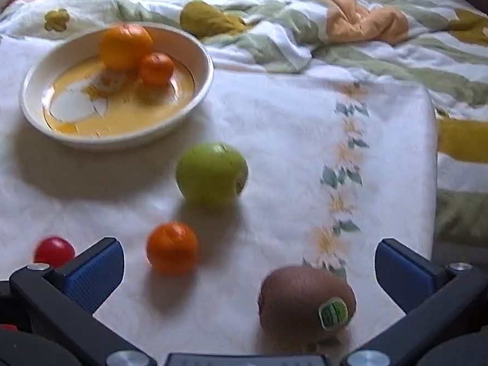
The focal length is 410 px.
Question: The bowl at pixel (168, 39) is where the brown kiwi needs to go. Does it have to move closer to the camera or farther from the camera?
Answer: farther

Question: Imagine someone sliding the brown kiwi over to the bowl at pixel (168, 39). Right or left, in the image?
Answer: left

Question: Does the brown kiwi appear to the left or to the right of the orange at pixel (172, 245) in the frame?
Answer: right

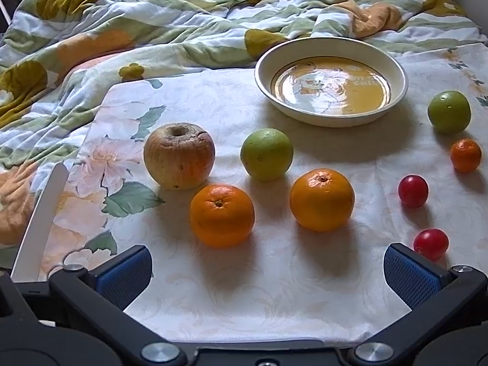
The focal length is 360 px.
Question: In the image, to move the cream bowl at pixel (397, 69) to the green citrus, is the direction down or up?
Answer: down

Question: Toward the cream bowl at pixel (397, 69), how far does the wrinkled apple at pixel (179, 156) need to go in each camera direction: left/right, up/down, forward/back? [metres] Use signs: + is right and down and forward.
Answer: (+0.254, -0.119, +0.126)

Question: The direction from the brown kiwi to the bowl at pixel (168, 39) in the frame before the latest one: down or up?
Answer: up

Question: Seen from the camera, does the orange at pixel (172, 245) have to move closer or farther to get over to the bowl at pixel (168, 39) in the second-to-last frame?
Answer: farther

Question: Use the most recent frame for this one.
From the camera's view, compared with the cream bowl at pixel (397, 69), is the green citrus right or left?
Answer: left

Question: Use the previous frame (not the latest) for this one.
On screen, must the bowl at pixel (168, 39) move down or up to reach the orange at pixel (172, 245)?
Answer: down

